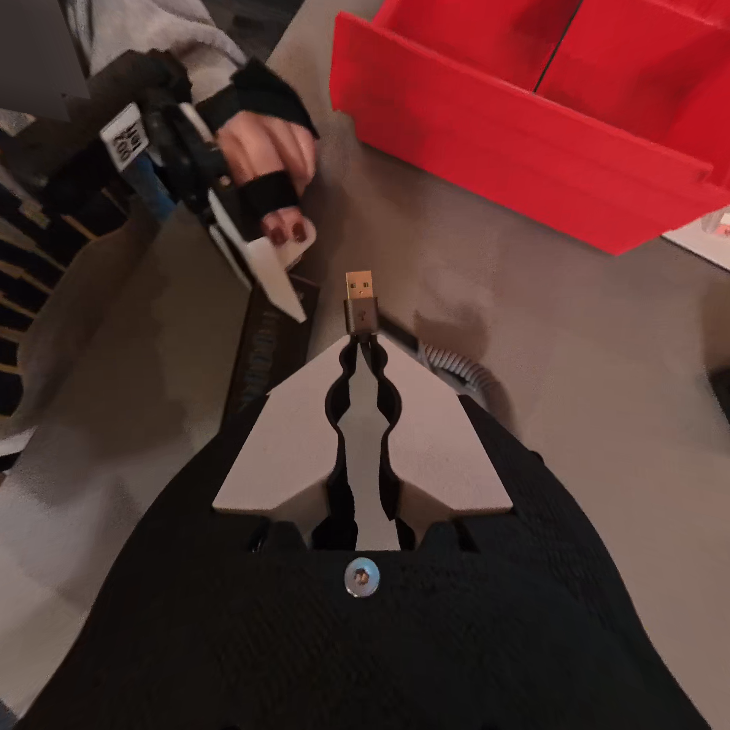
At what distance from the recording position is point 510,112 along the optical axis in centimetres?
19.8

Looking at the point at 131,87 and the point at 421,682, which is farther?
the point at 131,87

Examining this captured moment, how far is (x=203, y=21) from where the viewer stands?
10.64 inches

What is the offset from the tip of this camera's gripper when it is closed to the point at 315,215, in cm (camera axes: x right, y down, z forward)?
(-4.6, -12.6, 13.1)

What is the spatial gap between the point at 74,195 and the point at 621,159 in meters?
0.343

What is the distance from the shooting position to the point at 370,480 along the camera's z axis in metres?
0.249

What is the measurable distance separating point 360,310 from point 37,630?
34.4cm

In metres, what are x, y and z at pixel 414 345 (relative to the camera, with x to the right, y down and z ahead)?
(0.042, -0.017, 0.260)

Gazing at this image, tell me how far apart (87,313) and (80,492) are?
166 millimetres

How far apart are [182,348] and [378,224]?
0.207 meters

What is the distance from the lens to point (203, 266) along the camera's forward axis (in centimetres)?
27.6

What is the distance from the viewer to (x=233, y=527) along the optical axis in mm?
61

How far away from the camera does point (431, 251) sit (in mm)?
279

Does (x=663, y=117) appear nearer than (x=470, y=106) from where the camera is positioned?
No

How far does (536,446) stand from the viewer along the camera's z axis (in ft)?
0.830

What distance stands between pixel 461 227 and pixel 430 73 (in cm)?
11.5

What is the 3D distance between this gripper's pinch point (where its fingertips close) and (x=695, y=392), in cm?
30.1

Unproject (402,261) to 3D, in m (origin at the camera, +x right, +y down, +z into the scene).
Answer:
(0.034, -0.094, 0.278)

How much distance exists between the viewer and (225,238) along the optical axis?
0.236 metres

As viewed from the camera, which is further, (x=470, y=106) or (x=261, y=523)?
(x=470, y=106)

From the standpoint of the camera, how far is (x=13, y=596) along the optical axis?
0.234m

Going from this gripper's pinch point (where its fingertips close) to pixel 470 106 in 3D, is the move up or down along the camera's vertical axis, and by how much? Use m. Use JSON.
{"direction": "up", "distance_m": 0.161}

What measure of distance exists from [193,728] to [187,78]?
1.011ft

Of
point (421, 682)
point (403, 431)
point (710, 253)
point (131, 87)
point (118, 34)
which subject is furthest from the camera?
point (710, 253)

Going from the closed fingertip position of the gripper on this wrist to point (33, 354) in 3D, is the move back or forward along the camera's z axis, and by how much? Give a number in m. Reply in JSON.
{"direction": "forward", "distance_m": 0.131}

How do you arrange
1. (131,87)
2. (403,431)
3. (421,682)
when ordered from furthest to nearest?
(131,87)
(403,431)
(421,682)

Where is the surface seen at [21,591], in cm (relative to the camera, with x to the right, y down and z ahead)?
(-26.3, 17.3, 23.5)
